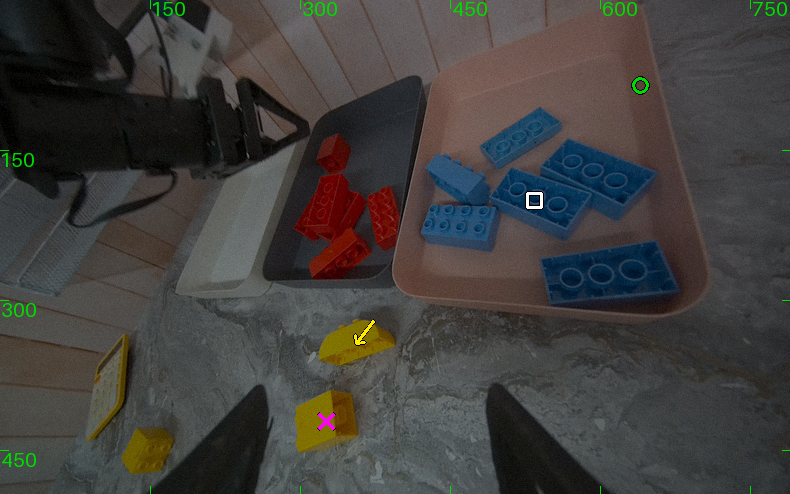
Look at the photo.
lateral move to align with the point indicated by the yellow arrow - Left: 0.014 meters.
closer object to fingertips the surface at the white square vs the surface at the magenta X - The surface at the magenta X.
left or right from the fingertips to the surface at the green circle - Right.
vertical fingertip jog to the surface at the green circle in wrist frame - Up: 0.093 meters.
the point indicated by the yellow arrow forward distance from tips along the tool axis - 0.113 meters.
